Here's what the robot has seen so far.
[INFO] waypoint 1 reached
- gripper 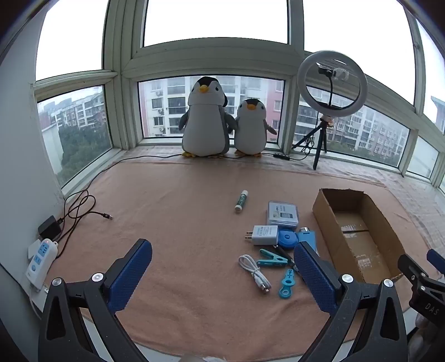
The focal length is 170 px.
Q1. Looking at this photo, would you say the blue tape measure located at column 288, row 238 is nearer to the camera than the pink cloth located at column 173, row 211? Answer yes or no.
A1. Yes

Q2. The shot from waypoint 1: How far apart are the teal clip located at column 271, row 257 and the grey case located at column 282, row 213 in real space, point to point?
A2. Around 107 millimetres

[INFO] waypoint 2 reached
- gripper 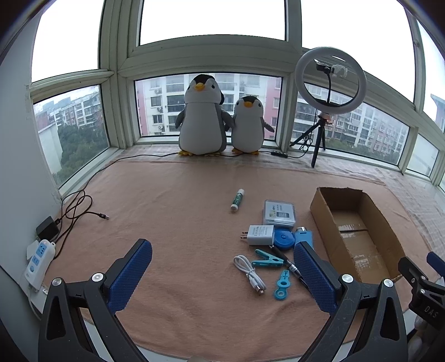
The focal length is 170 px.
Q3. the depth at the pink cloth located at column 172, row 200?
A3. Around 413 millimetres

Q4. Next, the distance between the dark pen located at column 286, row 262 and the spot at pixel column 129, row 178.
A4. Around 494 millimetres

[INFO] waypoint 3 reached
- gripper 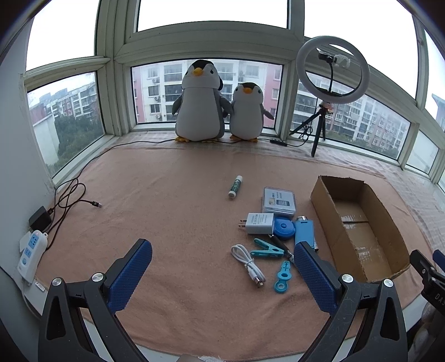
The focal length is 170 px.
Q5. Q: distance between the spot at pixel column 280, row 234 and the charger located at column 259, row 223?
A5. Around 45 millimetres

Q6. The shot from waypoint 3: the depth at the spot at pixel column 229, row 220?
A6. Around 323 millimetres

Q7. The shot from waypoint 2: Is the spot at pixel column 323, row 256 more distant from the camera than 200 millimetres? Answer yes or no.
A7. Yes

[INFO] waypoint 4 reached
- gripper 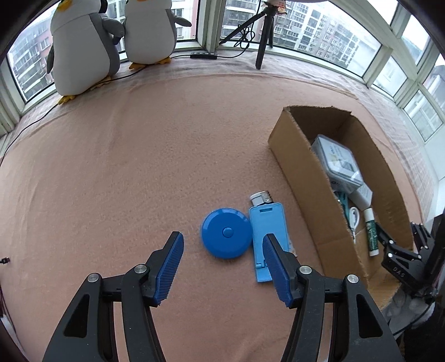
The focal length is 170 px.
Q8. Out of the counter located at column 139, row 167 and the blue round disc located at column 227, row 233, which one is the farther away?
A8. The counter

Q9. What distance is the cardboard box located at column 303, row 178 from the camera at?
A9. Around 170 millimetres

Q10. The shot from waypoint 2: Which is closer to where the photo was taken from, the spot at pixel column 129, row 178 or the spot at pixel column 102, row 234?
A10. The spot at pixel column 102, row 234

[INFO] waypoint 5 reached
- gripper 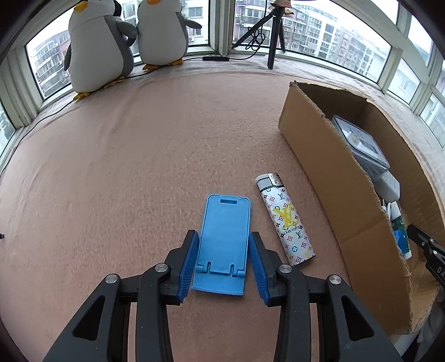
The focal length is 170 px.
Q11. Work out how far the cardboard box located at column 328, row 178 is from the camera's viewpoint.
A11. Around 125 millimetres

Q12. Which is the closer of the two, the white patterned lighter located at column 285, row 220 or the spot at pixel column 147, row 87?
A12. The white patterned lighter located at column 285, row 220

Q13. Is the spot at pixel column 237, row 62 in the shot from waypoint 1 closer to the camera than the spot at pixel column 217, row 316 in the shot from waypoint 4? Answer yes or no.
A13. No

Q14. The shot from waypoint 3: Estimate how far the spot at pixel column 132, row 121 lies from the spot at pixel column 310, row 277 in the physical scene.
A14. Around 845 millimetres

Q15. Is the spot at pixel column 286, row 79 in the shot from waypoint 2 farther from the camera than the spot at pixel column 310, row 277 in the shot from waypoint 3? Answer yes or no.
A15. Yes

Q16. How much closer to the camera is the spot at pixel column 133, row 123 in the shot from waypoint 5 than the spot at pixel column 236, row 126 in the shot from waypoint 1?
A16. 399 millimetres

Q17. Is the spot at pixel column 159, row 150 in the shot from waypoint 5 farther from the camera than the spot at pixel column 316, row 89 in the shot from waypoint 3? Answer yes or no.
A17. No

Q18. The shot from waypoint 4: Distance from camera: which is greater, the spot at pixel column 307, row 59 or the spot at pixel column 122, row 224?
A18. The spot at pixel column 307, row 59

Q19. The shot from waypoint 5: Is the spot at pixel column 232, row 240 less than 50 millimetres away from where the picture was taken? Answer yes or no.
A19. No

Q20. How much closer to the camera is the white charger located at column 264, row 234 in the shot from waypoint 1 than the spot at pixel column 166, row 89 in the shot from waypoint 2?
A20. 318 millimetres

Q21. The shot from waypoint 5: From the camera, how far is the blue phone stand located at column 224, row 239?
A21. Around 119 millimetres

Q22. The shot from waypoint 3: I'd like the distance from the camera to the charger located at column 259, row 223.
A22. Around 285 millimetres

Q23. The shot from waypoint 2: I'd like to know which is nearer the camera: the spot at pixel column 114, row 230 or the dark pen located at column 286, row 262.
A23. The dark pen located at column 286, row 262

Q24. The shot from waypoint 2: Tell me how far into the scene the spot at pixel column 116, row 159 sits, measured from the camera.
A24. Around 606 millimetres

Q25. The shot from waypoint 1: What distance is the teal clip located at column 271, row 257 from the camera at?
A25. Around 283 millimetres

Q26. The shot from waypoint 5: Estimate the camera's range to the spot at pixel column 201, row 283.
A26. Around 103 millimetres

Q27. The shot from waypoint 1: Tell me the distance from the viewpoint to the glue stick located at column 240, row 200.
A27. Around 401 millimetres

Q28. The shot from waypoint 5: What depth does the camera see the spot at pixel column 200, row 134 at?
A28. Around 187 millimetres

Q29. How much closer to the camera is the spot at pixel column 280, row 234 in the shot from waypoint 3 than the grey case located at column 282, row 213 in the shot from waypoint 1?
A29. 67 millimetres

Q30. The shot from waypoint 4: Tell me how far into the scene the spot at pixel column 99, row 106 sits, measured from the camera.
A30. Around 231 millimetres

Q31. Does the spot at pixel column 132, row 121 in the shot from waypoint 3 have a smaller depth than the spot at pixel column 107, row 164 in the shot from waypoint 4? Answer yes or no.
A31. No

